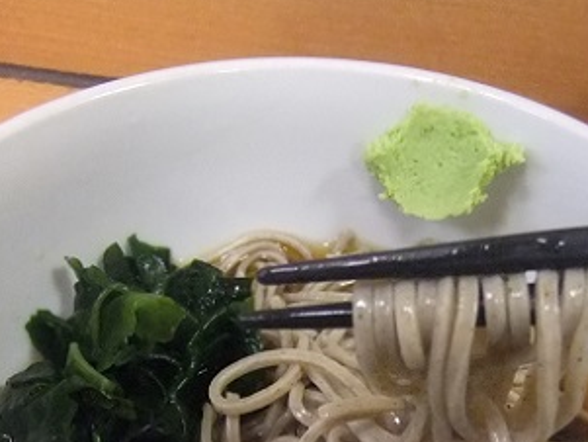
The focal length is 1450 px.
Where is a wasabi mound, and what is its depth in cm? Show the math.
Location: (438, 161)
Endpoints: (368, 167), (524, 155)
Span in the image = sqrt((524 - 368)^2 + (167 - 155)^2) = 156 px
Physical span: about 2.9 cm
Distance = focal length * physical span / span in the image = 1450 * 2.9 / 156 = 27.0 cm
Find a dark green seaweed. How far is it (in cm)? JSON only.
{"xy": [108, 397], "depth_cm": 24.4}
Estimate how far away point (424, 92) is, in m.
0.268
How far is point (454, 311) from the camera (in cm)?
20.2
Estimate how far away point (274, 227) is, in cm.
29.1
